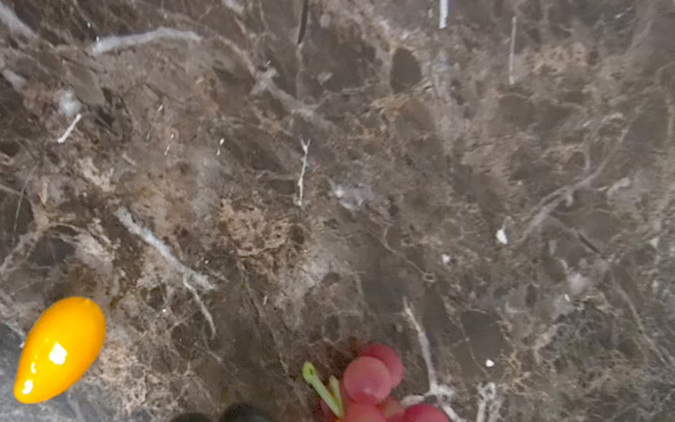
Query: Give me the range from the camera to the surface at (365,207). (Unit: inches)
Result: 8.5 inches
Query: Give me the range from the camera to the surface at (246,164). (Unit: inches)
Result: 7.5 inches
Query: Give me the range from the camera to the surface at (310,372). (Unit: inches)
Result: 7.2 inches
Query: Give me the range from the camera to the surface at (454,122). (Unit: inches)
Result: 9.3 inches
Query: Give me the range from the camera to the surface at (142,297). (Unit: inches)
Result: 6.6 inches
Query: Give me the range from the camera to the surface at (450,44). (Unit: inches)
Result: 9.3 inches
